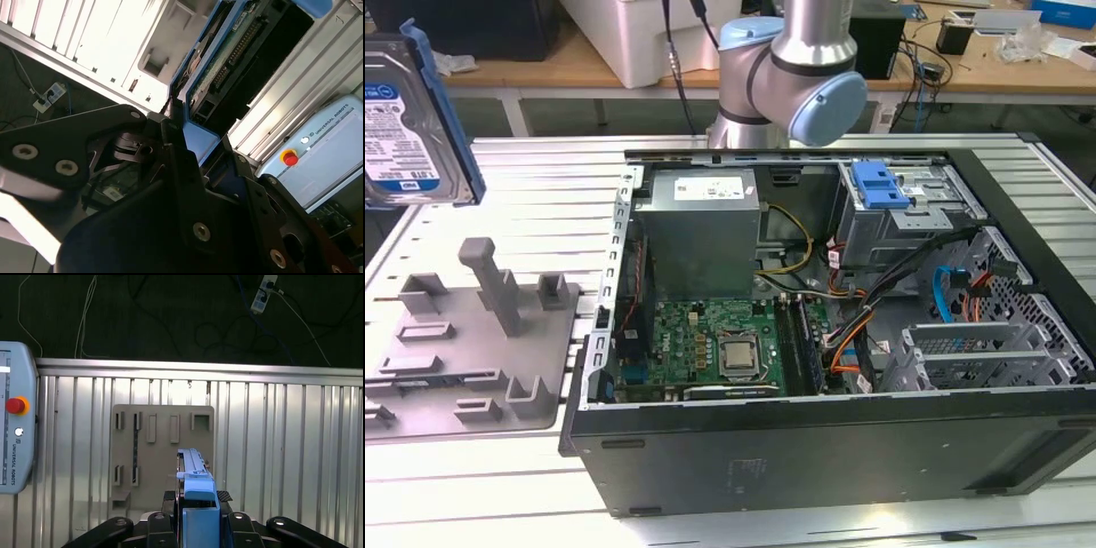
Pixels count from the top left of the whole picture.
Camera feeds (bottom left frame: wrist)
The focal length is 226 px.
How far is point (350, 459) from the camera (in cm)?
46.6
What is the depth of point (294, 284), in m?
1.303
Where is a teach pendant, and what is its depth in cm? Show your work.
Position in the image: (17, 417)
Endpoints: (18, 342), (18, 493)
Size in the image = 493 - 342 = 151 px
Physical size ≈ 29.3 cm
Depth = focal length * physical size / size in the image = 226 * 29.3 / 151 = 43.9 cm
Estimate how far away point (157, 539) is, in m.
0.092
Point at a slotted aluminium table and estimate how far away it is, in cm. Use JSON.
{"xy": [283, 445], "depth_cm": 46.8}
